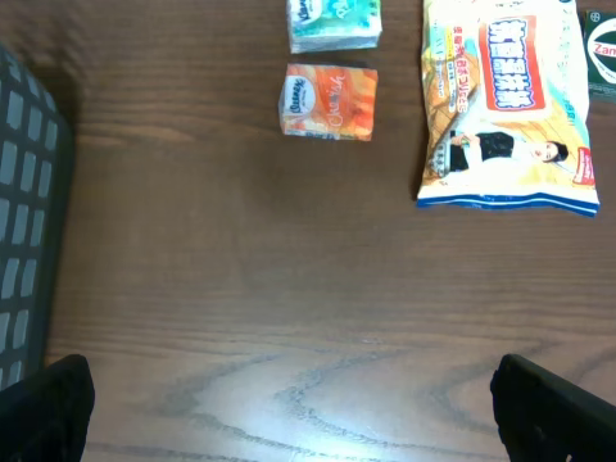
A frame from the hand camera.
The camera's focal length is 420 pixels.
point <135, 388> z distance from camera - 12.9 inches
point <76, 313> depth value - 13.1 inches
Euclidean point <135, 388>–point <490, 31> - 15.7 inches
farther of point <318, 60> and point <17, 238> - Point <318, 60>
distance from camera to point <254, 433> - 12.7 inches
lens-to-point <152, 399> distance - 12.8 inches
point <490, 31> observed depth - 13.0 inches
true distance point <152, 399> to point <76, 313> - 3.7 inches
